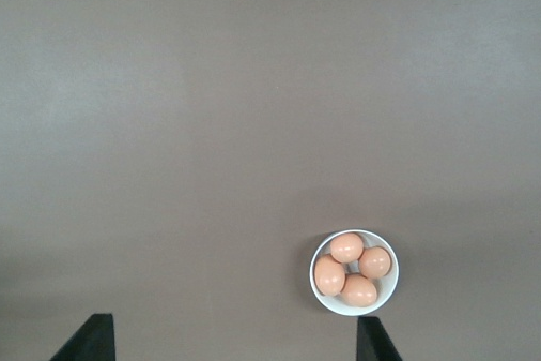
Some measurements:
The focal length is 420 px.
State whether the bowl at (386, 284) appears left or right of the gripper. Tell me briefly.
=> Right.
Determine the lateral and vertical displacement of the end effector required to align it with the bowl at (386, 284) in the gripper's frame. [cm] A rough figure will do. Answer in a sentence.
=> It's 17 cm to the right and 13 cm down in the gripper's frame.
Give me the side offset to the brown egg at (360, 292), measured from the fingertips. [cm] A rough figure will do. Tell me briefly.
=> Looks like 14 cm to the right.
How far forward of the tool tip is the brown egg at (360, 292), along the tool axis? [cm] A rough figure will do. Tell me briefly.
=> 35 cm ahead.
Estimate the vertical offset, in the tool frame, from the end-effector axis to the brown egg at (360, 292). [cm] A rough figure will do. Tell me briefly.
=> Move the gripper 14 cm down.
